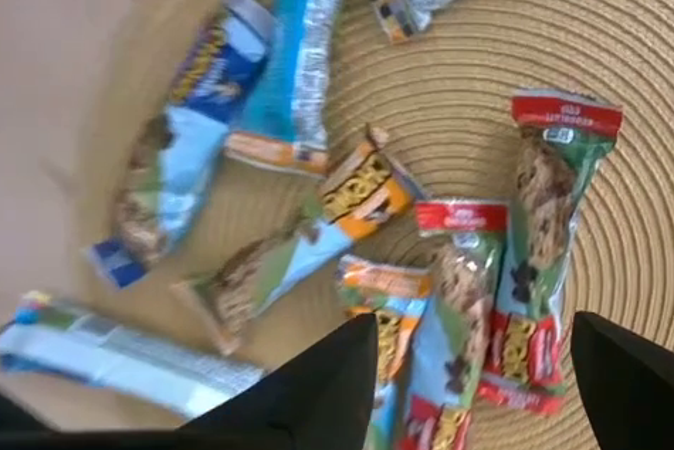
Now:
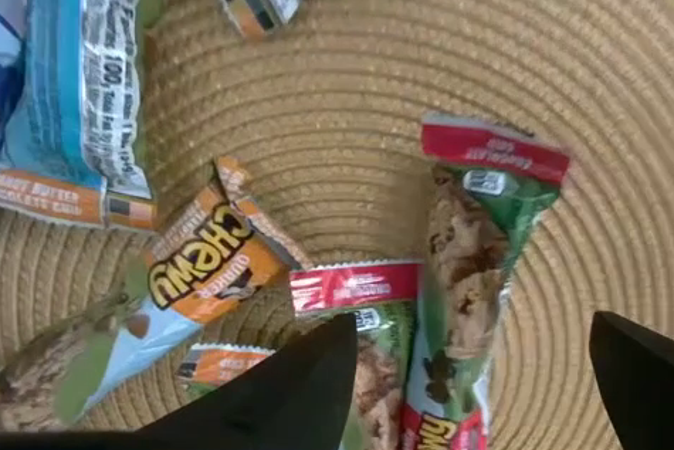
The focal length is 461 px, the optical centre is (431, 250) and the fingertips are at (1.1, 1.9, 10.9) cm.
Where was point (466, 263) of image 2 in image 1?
[544, 193]
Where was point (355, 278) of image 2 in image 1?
[461, 211]
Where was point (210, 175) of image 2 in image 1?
[362, 136]
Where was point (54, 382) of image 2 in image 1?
[254, 275]
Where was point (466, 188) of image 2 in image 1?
[545, 139]
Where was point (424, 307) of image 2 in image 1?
[512, 230]
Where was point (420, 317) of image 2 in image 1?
[509, 239]
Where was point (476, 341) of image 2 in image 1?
[551, 253]
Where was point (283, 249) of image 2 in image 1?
[412, 184]
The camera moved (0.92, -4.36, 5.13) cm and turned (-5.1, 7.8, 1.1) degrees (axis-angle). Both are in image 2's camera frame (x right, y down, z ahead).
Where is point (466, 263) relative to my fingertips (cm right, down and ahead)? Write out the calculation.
Same point in image 1: (544, 193)
Lens distortion: small
Without the rotation = (544, 193) rotated by (5.1, -7.8, -1.1) degrees = (479, 151)
Parallax in y = 151 − 263 = -112 px
Pixels from centre = 151 − 250 = -99 px
Depth = (focal length × move down − pixels from centre × move ahead) ÷ parallax = (461 × (-4.36) − (-99) × 5.13) ÷ (-112) = (-2009.96 − (-507.87)) ÷ (-112) = -1502.09 ÷ (-112) = 13.4 cm
Right of the camera = (x − centre x) × depth ÷ focal length = (466 − 431) × 13.4 ÷ 461 = 1.0 cm
Down from the camera = (y − centre y) × depth ÷ focal length = (263 − 250) × 13.4 ÷ 461 = 0.4 cm
Offset = (right, down, depth) − fingertips = (1.0, 0.4, 13.4) − (1.1, 1.9, 10.9) = (-0.1, -1.5, 2.5) cm
Would closing now pinch that exact spot? no
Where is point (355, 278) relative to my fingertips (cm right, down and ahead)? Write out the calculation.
Same point in image 1: (461, 211)
Lens distortion: small
Without the rotation = (461, 211) rotated by (5.1, -7.8, -1.1) degrees = (397, 169)
Parallax in y = 169 − 278 = -109 px
Pixels from centre = 169 − 250 = -81 px
Depth = (focal length × move down − pixels from centre × move ahead) ÷ parallax = (461 × (-4.36) − (-81) × 5.13) ÷ (-109) = (-2009.96 − (-415.53)) ÷ (-109) = -1594.43 ÷ (-109) = 14.6 cm
Right of the camera = (x − centre x) × depth ÷ focal length = (355 − 431) × 14.6 ÷ 461 = -2.4 cm
Down from the camera = (y − centre y) × depth ÷ focal length = (278 − 250) × 14.6 ÷ 461 = 0.9 cm
Offset = (right, down, depth) − fingertips = (-2.4, 0.9, 14.6) − (1.1, 1.9, 10.9) = (-3.5, -1.0, 3.7) cm
Would closing now pinch that exact spot? no
